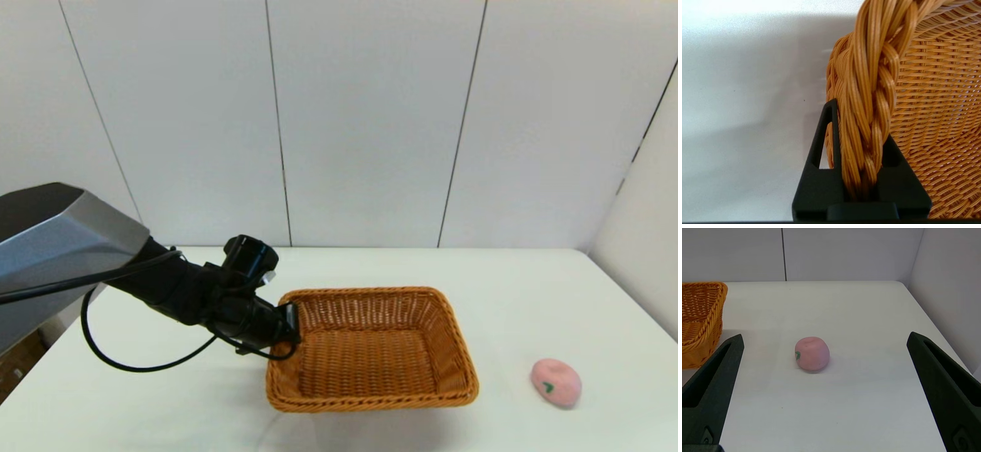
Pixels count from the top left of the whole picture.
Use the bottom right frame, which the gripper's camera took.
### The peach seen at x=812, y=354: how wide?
Close to 6.2 cm.

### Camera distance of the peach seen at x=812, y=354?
That's 37.0 cm.

